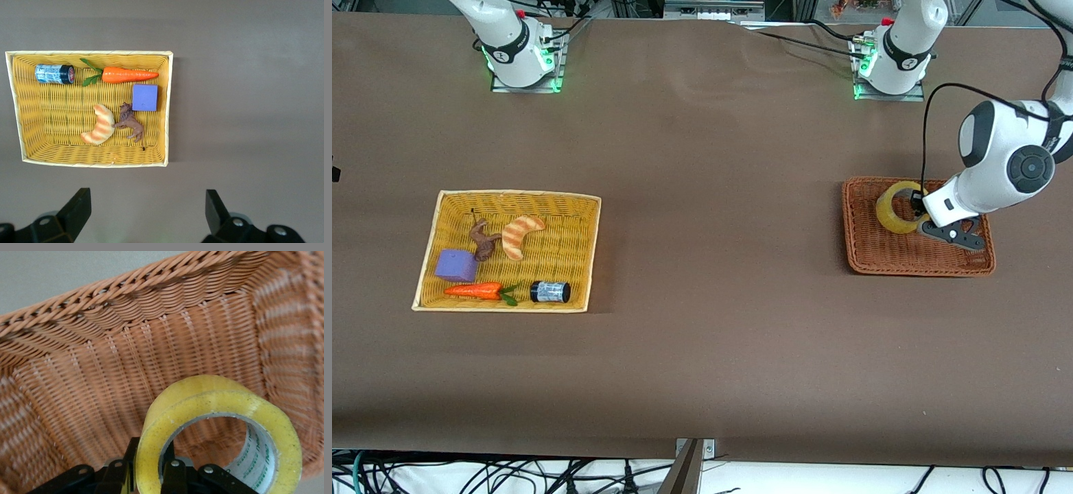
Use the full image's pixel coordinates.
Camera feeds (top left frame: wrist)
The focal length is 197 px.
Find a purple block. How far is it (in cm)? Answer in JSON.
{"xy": [145, 97], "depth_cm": 48.3}
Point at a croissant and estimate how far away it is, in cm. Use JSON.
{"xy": [100, 130], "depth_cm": 52.3}
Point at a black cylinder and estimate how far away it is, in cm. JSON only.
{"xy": [53, 74], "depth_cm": 47.6}
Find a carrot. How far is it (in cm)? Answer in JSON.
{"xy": [129, 75], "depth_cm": 50.2}
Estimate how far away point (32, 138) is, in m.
0.533
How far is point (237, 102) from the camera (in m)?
0.552
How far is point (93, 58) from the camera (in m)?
0.472
